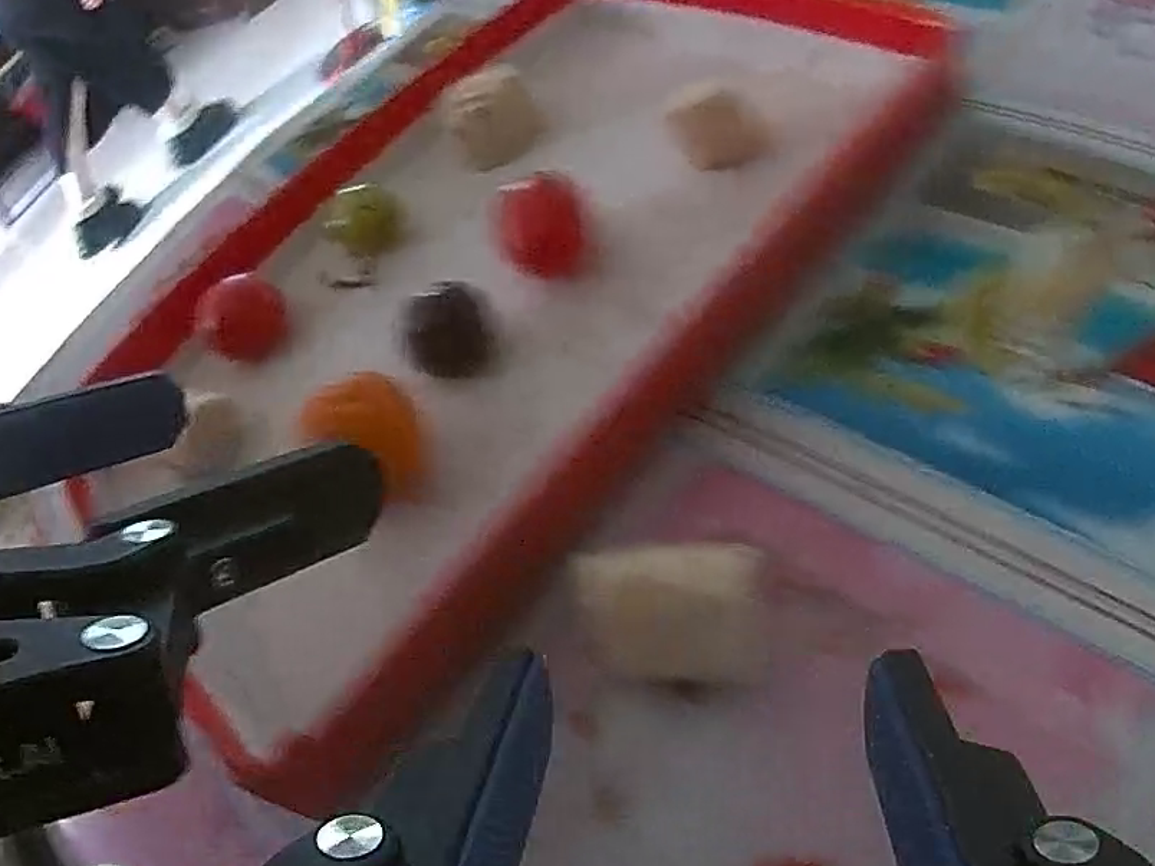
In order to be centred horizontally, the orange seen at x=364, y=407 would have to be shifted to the right.
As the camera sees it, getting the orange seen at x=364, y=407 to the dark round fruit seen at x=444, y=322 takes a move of 0.014 meters to the right, 0.024 meters up and 0.025 meters forward.
